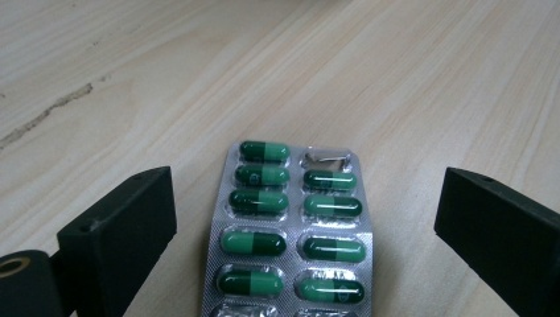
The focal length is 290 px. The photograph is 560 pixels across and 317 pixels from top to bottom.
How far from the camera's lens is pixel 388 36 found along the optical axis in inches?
6.65

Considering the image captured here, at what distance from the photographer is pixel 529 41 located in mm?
175

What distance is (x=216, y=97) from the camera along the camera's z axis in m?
0.140

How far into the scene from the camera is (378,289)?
10.9 centimetres

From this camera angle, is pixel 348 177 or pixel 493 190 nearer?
pixel 493 190

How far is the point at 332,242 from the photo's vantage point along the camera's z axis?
0.100 meters

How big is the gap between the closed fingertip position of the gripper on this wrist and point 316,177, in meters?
0.006

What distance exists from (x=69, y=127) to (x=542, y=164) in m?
0.221

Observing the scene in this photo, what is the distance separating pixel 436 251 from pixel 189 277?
9.8cm

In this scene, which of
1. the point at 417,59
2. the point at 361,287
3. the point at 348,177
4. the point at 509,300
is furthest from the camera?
the point at 417,59

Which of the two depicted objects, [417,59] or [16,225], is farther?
[417,59]

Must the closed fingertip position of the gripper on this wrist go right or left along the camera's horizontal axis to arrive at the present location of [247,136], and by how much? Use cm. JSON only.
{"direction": "left", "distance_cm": 2.5}

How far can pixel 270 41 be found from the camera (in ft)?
0.522

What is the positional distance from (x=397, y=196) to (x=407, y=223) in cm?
1.2

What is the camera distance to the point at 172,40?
154 millimetres

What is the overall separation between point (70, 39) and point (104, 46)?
1.9 centimetres

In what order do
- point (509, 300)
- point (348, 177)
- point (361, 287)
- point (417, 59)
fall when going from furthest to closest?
point (417, 59) → point (348, 177) → point (361, 287) → point (509, 300)

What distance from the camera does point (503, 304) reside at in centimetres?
10.8

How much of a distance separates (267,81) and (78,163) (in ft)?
0.306

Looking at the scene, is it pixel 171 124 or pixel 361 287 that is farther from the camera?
pixel 171 124

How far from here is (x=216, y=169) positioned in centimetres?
12.4

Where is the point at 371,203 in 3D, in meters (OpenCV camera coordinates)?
(0.039, 0.019, 0.123)

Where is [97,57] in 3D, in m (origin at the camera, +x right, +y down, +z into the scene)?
(-0.093, -0.052, 0.145)

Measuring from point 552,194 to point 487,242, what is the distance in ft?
0.306

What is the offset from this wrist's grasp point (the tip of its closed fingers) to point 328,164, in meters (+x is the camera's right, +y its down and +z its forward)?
(0.012, -0.005, 0.013)

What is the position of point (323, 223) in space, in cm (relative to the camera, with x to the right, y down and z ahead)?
(1.6, 2.4, 10.7)

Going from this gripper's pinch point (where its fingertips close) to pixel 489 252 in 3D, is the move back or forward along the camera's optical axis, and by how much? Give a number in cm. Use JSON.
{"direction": "back", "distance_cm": 4.2}
